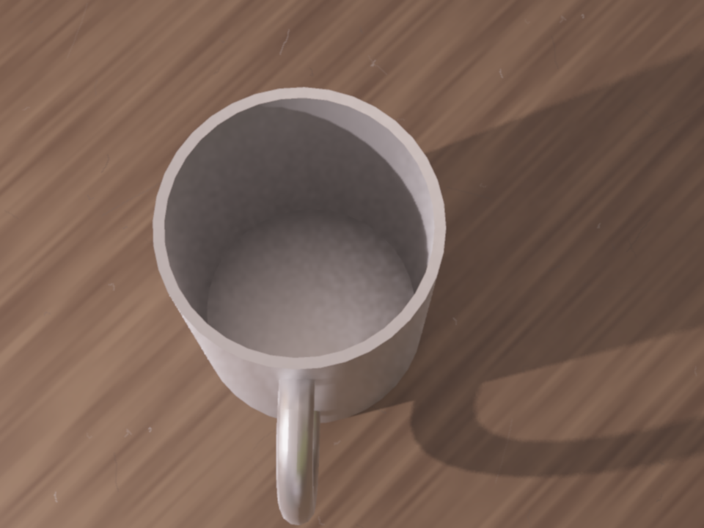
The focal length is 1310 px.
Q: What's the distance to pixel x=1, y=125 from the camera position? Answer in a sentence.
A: Its depth is about 46.9 centimetres.
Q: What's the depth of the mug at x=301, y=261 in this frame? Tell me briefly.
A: Approximately 45.2 centimetres.
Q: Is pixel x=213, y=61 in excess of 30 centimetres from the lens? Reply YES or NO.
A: YES.
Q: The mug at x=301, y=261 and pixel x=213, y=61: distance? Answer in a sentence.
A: My estimate is 8.3 centimetres.
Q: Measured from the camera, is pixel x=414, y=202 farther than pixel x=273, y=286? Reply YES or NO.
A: NO.
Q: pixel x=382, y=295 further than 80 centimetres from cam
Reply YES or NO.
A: NO.
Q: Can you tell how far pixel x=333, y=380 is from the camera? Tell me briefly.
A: Depth: 36.0 centimetres.
